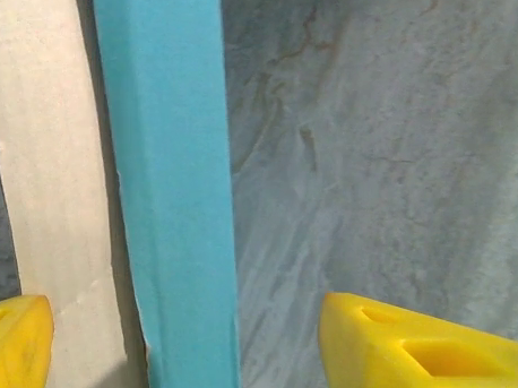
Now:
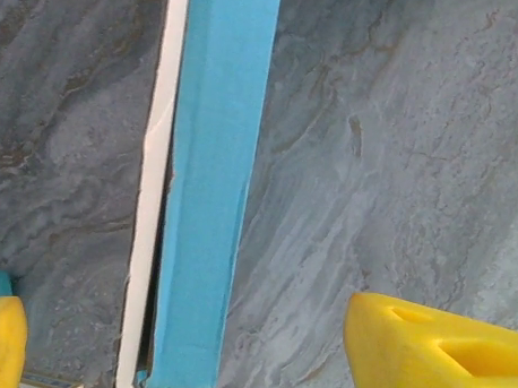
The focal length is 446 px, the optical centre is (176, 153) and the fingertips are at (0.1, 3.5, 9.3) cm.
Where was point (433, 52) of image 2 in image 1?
[378, 43]
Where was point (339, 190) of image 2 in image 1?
[300, 210]
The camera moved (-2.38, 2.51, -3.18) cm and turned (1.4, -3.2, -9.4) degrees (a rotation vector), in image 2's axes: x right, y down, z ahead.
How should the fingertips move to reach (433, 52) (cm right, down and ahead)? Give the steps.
Same point in image 1: (378, 43)
Lens distortion: small
Without the rotation = (378, 43) rotated by (-1.4, 3.2, 9.4) degrees = (423, 89)
Shift in y = 89 - 52 = 37 px
Pixels from centre = 89 - 153 = -64 px
Depth = (focal length · move down - pixels from centre · move ahead) / shift = (446 · 2.51 - (-64) · (-3.18)) / 37 = (1119.46 - 203.52) / 37 = 915.94 / 37 = 24.8 cm
Right of the camera ≈ 14.5 cm
Down from the camera ≈ -5.7 cm
From the fingertips = (right, down, depth) - fingertips = (14.5, -5.7, 24.8) - (0.1, 3.5, 9.3) = (14.4, -9.2, 15.5) cm
Between the fingers? no
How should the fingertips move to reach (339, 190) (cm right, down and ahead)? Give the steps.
Same point in image 1: (300, 210)
Lens distortion: small
Without the rotation = (300, 210) rotated by (-1.4, 3.2, 9.4) degrees = (316, 244)
Shift in y = 244 - 190 = 54 px
Pixels from centre = 244 - 153 = 91 px
Depth = (focal length · move down - pixels from centre · move ahead) / shift = (446 · 2.51 - 91 · (-3.18)) / 54 = (1119.46 - (-289.38)) / 54 = 1408.84 / 54 = 26.1 cm
Right of the camera = (x - centre x) · depth / focal length = (339 - 176) · 26.1 / 446 = 9.5 cm
Down from the camera = (y - centre y) · depth / focal length = (190 - 153) · 26.1 / 446 = 2.2 cm
From the fingertips = (right, down, depth) - fingertips = (9.5, 2.2, 26.1) - (0.1, 3.5, 9.3) = (9.4, -1.3, 16.8) cm
Between the fingers? no
